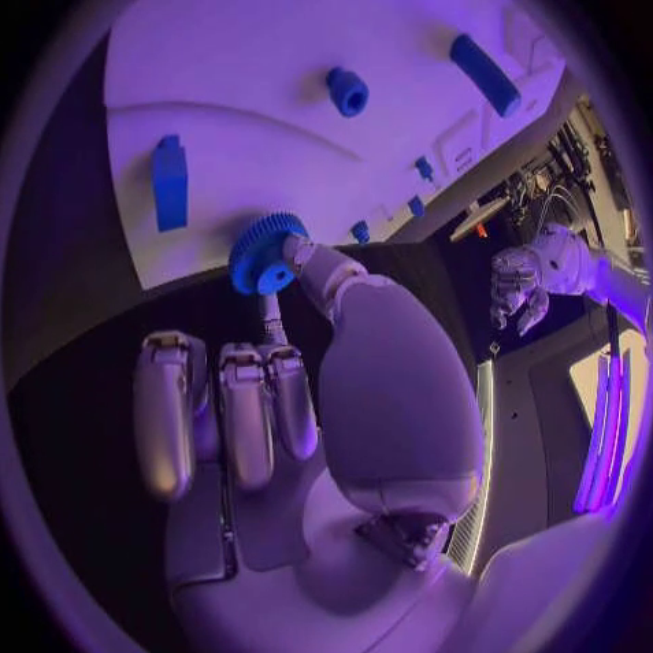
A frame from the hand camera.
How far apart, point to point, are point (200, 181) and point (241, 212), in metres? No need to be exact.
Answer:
0.04 metres.
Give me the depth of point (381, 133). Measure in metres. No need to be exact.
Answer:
0.10 metres.
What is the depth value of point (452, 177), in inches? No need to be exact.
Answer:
8 inches.
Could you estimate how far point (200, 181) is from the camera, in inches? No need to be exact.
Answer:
3 inches.
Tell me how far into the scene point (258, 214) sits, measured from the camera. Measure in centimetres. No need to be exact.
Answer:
11 centimetres.
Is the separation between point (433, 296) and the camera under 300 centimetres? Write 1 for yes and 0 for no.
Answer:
1
